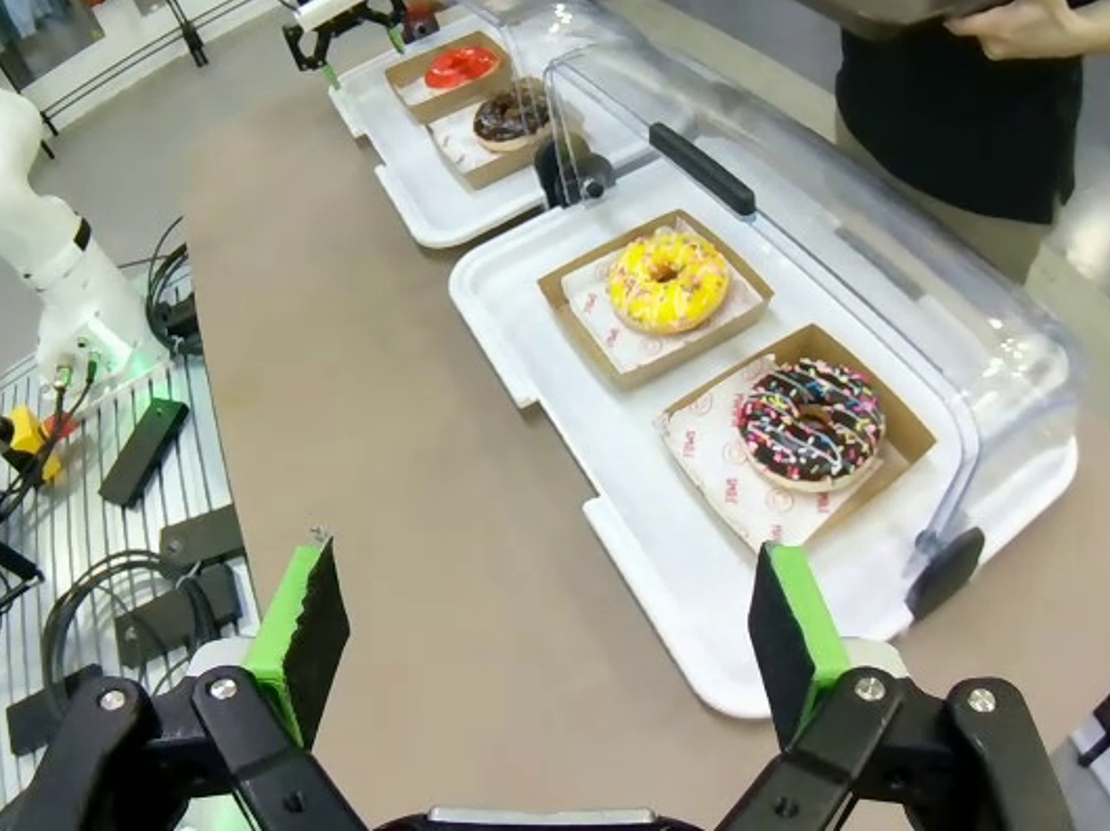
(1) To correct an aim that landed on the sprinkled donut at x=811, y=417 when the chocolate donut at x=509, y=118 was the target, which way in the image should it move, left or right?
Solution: Left.
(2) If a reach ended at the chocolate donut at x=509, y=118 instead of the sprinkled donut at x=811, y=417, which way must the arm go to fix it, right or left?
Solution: Right.
